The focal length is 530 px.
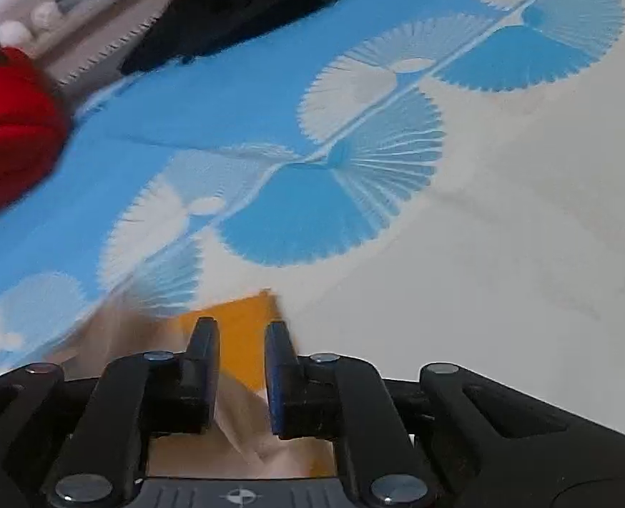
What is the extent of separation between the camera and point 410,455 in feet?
0.225

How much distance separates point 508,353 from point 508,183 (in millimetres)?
156

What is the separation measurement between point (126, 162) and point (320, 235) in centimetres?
42.5

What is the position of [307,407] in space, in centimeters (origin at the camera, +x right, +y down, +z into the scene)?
(0.0, 2.8, 9.4)

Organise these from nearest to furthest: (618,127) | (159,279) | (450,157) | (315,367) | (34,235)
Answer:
(315,367) → (618,127) → (450,157) → (159,279) → (34,235)

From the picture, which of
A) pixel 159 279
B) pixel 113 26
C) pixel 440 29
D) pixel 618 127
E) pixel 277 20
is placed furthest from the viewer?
pixel 113 26

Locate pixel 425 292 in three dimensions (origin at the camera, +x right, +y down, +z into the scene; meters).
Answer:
(0.084, 0.029, 0.389)

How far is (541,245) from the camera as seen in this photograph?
0.367 m

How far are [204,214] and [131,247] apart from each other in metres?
0.104

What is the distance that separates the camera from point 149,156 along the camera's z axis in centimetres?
74.1

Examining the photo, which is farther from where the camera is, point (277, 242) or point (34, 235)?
point (34, 235)

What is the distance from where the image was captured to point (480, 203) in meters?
0.419

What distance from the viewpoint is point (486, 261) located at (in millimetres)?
382

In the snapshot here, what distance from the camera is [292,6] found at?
0.849 m

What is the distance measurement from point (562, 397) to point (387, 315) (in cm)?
14.6

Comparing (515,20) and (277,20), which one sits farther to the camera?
(277,20)

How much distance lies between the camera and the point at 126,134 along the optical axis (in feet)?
2.757

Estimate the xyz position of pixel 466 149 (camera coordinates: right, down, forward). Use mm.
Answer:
(143, -93, 468)

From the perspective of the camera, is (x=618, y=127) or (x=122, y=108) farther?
(x=122, y=108)

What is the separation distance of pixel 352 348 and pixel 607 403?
0.185 m

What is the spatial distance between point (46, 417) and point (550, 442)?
77mm

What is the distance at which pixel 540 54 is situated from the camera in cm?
50.7

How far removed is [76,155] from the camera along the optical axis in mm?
875
